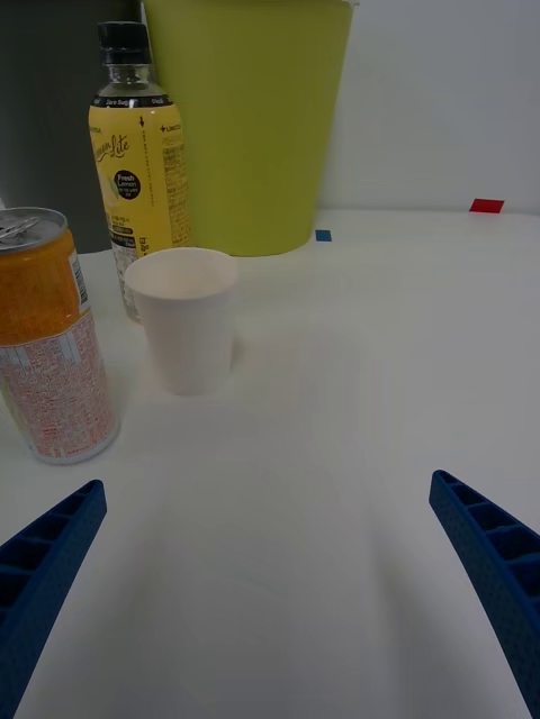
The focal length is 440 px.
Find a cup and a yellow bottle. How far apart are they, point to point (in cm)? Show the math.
Cup: pixel (186, 321), depth ≈ 25.5 cm
Yellow bottle: pixel (140, 169), depth ≈ 29.7 cm
Offset in the image plane ≈ 11.4 cm
Depth offset = 29.7 - 25.5 = 4.2 cm
Distance = √(offset in the image plane² + depth offset²) = √(11.4² + 4.2²) = 12.1 cm
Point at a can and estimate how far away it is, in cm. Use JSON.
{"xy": [51, 349], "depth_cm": 20.5}
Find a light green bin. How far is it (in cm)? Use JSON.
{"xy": [246, 136], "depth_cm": 41.2}
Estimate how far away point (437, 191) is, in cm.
61.5
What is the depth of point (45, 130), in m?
0.410
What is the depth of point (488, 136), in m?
0.570
